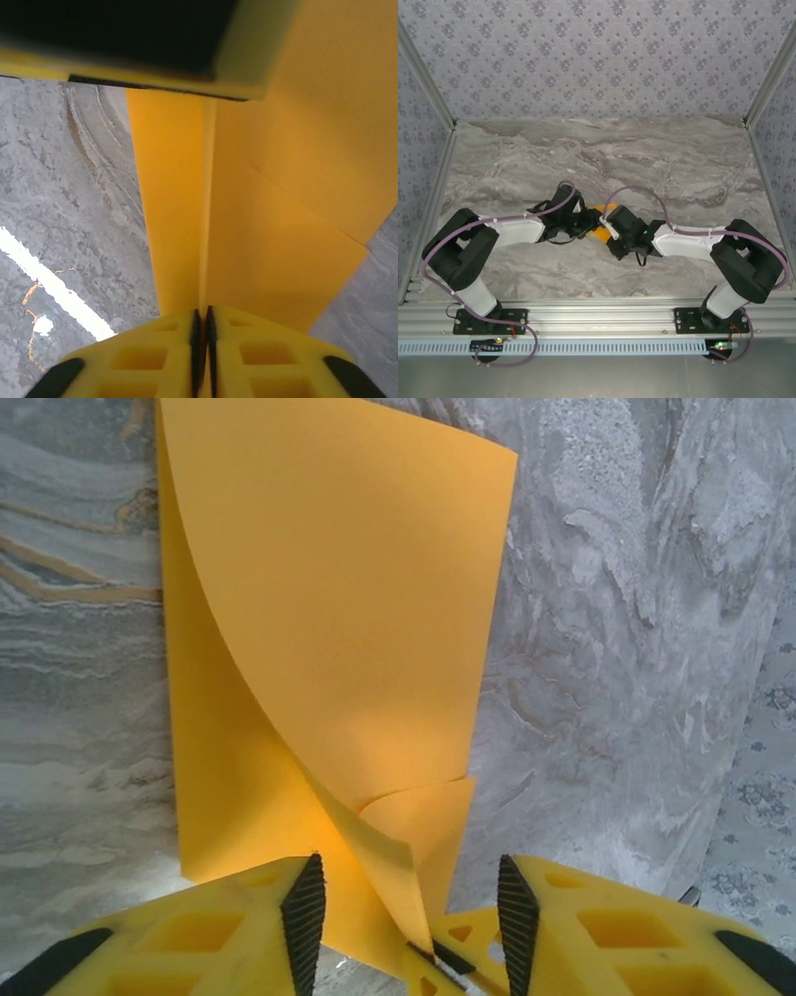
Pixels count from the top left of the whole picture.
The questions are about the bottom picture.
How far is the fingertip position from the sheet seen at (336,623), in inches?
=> 2.3 inches
